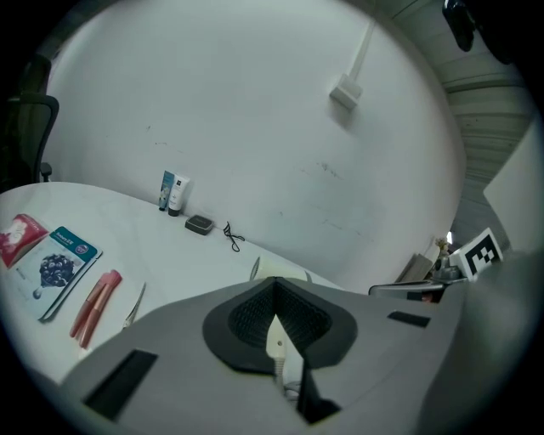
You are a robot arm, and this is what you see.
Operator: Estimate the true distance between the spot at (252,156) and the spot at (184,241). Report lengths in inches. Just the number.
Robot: 10.9
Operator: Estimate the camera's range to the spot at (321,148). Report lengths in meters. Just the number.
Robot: 0.345
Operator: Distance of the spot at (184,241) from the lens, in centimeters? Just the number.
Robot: 26.0
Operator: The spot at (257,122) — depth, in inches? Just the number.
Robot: 11.9
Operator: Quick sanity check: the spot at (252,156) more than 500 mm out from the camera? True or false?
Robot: false
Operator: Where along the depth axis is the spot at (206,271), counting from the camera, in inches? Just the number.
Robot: 8.7
